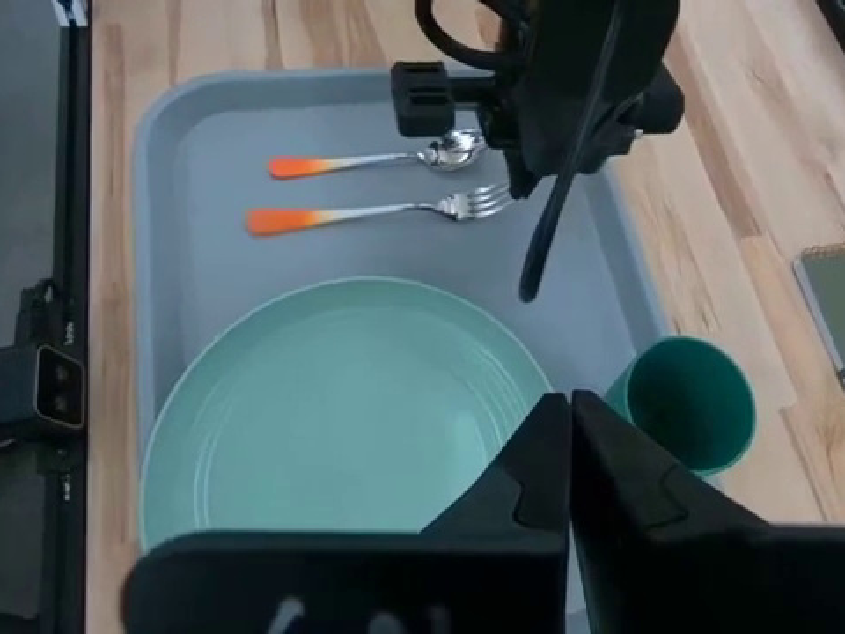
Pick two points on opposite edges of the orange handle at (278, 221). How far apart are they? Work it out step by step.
Real span ~ 5.4 cm
Edge pixels: (247, 221), (319, 221)
Span in pixels = 319 - 247 = 72 px
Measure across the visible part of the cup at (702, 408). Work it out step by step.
Real span ~ 8.0 cm
Edge pixels: (637, 356), (749, 445)
Span in pixels = sqrt((749 - 637)**2 + (445 - 356)**2) = 143 px
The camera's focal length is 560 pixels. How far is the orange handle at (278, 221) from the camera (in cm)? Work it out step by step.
Distance from the camera = focal length * real span / span in pixels = 560 * 5.4 / 72 = 42.0 cm
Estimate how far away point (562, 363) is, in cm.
43.1
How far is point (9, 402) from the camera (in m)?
0.306
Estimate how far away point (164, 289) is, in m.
0.386
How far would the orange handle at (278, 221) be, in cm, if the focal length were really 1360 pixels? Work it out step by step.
Distance from the camera = focal length * real span / span in pixels = 1360 * 5.4 / 72 = 102.0 cm
